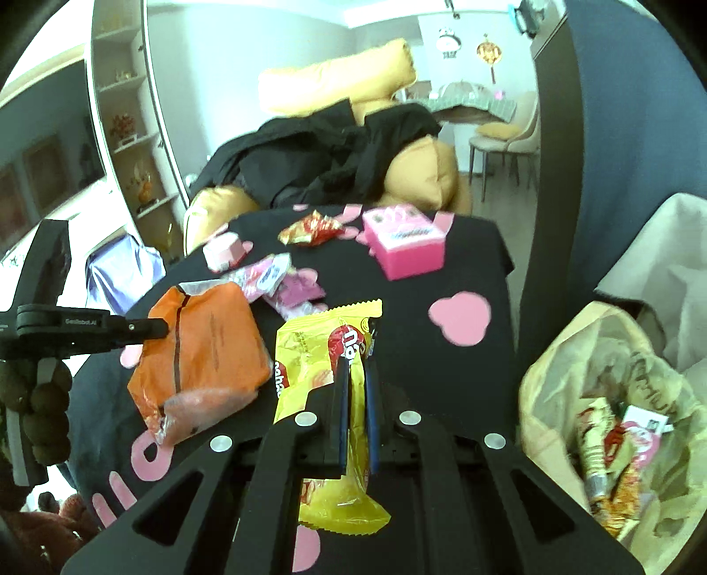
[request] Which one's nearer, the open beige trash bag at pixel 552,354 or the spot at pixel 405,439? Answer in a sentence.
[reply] Checking the open beige trash bag at pixel 552,354 against the spot at pixel 405,439, the one with less depth is the spot at pixel 405,439.
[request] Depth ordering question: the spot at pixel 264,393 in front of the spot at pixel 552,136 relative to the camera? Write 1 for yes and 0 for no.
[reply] 1
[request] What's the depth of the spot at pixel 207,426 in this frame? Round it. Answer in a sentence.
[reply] Looking through the camera, the spot at pixel 207,426 is about 19 centimetres away.
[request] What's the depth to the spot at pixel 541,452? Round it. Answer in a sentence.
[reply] From where the picture was taken, the spot at pixel 541,452 is about 12 centimetres away.
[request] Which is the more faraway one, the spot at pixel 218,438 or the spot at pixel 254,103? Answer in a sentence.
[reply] Between the spot at pixel 218,438 and the spot at pixel 254,103, the greater distance from the camera belongs to the spot at pixel 254,103.
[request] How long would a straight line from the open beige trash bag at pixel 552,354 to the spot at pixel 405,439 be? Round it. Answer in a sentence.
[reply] A string stretched from the open beige trash bag at pixel 552,354 to the spot at pixel 405,439 would measure 17 centimetres.
